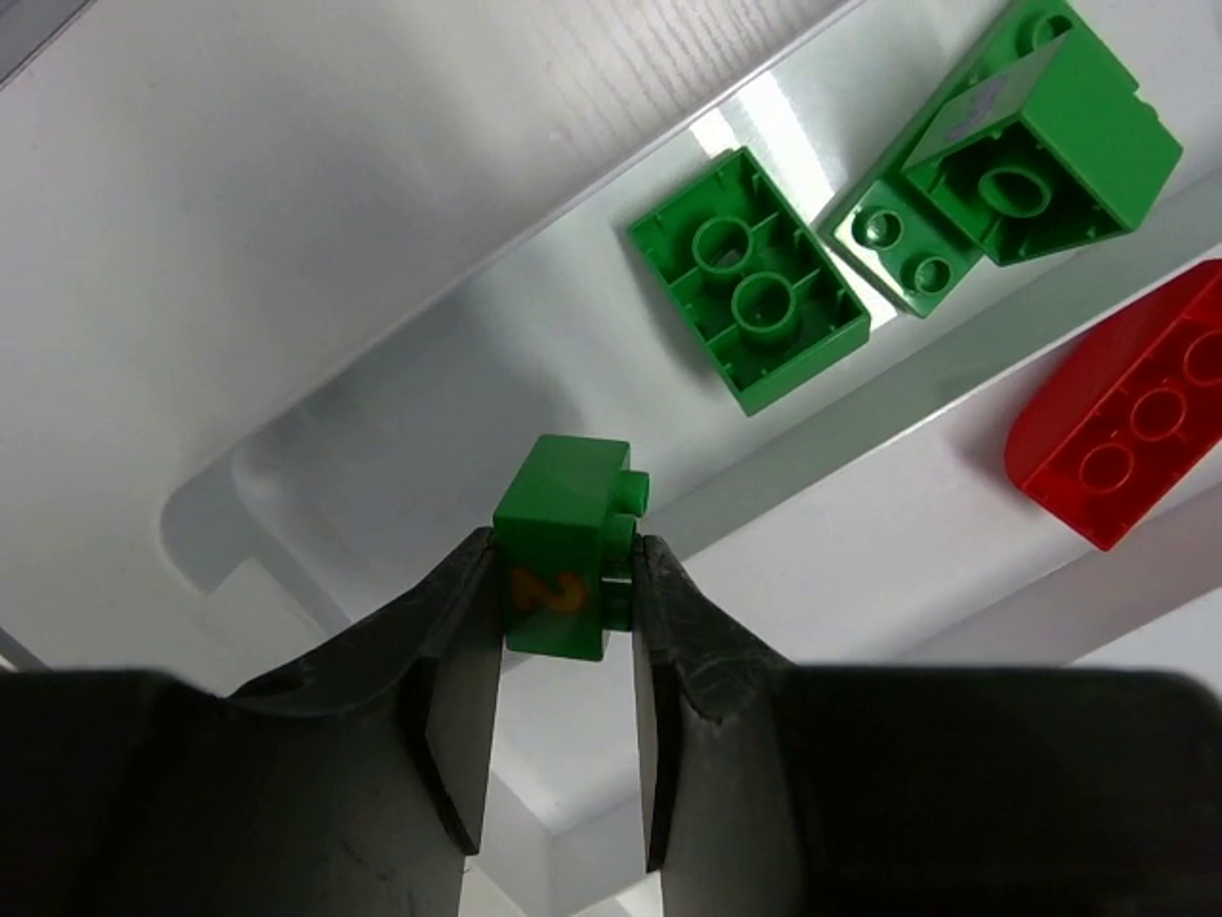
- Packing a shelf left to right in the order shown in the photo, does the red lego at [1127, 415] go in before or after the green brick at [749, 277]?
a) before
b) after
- b) after
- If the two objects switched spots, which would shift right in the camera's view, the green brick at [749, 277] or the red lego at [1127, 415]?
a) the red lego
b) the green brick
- b) the green brick
